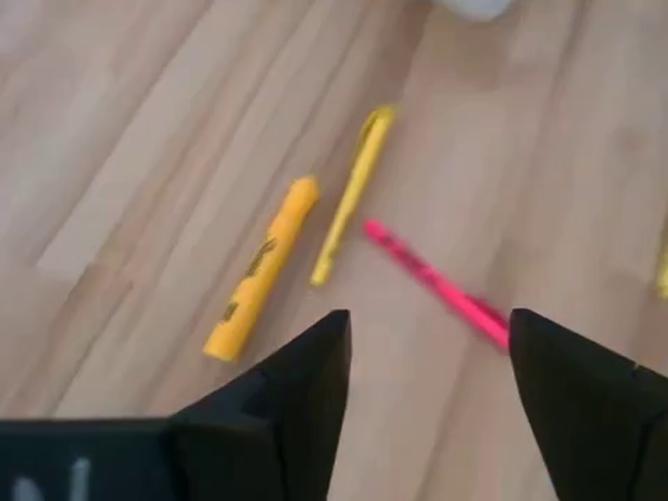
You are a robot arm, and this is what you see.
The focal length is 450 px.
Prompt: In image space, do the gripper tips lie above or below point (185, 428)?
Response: above

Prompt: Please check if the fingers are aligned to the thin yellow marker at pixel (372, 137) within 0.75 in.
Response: no

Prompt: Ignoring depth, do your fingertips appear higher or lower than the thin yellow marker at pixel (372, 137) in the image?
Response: lower

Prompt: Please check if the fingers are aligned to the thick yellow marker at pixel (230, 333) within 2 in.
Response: no

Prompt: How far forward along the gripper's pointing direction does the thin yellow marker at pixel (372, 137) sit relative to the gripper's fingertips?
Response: approx. 21.9 cm

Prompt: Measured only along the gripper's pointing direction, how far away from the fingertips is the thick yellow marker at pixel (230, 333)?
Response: approx. 12.2 cm

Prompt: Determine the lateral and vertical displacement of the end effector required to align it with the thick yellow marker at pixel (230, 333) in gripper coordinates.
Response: left: 10.1 cm; down: 7.1 cm

